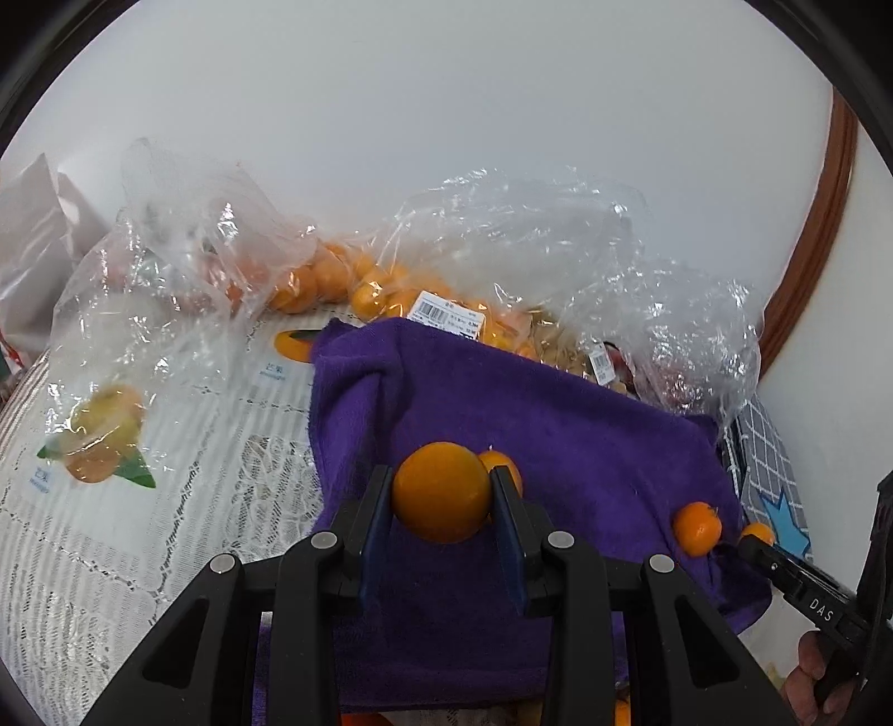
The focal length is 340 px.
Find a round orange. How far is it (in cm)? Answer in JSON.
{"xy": [440, 491], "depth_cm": 10.2}
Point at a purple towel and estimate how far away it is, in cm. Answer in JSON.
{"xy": [557, 423], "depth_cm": 25.5}
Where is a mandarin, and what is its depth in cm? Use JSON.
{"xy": [695, 528], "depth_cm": 18.1}
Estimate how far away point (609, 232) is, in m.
0.32
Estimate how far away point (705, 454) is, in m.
0.26
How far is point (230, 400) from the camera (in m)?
0.17
